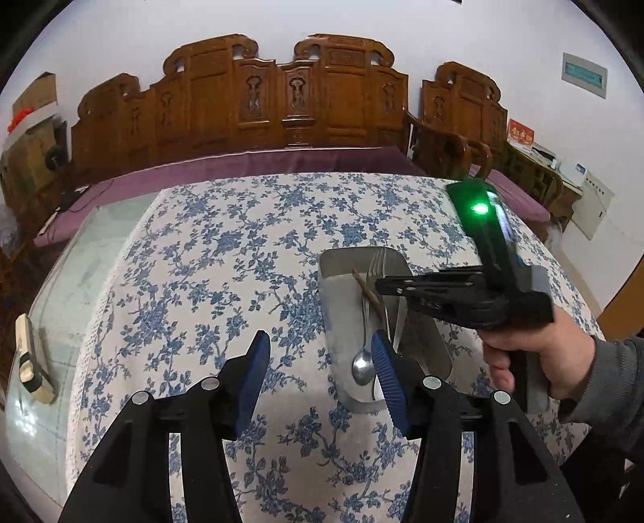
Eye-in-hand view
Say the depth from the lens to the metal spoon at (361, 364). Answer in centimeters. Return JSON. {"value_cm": 26.9}
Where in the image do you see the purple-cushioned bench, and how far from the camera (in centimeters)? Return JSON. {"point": [250, 161], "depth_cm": 98.2}
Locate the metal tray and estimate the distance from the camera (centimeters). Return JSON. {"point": [342, 306], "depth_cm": 33.7}
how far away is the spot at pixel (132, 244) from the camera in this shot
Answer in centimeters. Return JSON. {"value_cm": 41.3}
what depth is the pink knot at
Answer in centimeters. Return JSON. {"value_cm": null}
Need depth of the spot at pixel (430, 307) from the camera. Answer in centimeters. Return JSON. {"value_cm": 17.0}
